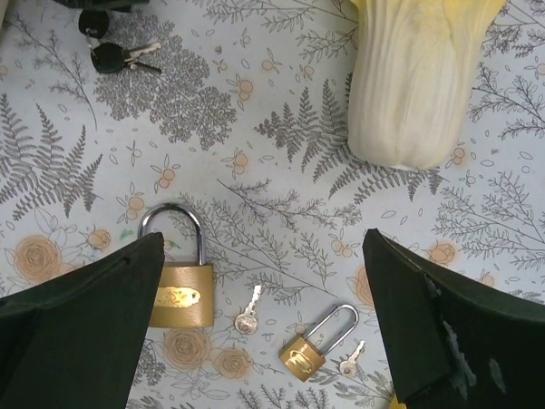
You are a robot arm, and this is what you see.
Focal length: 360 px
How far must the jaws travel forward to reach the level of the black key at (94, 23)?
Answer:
approximately 19.7 cm
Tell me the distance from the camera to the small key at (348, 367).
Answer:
approximately 29.8 cm
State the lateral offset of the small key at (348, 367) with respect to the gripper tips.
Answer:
7.0 cm to the right
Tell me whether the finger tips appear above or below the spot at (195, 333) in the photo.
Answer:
above
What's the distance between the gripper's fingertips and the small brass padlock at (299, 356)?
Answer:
approximately 18.1 cm
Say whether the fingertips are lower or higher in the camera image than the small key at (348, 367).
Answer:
higher
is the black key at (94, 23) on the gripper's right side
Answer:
no
